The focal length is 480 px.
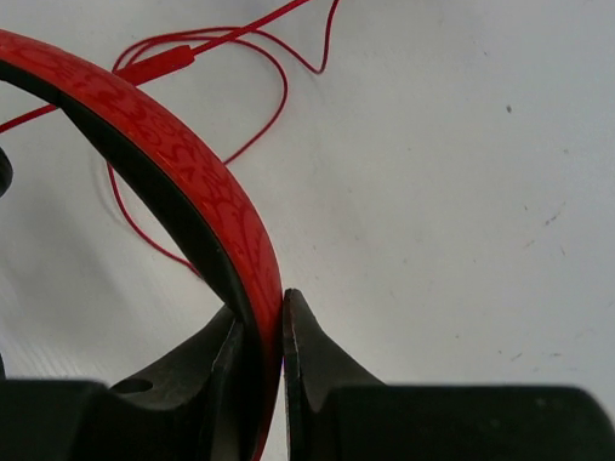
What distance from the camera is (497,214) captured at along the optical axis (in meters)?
0.44

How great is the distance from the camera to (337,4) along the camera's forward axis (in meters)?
0.41

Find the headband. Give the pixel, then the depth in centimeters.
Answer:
(218, 197), 11.0 centimeters

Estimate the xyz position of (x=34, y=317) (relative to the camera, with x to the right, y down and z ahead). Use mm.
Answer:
(-192, 61, 323)

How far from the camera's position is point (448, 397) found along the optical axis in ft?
0.11

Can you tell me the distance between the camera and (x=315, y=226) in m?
0.39

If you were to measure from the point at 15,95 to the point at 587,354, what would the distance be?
540 mm

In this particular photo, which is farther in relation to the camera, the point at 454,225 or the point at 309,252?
the point at 454,225

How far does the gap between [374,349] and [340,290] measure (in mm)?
58

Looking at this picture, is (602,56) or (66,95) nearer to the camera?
(66,95)

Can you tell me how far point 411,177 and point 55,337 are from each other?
1.017 feet

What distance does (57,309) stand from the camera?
1.075 feet

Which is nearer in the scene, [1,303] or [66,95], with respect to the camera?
[66,95]

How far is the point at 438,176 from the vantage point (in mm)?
427

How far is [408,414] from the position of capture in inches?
1.30

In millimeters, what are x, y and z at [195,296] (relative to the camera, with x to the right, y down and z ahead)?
(-85, 50, 357)

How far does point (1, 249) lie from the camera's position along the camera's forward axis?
1.052 feet

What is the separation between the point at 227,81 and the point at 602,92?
378 mm
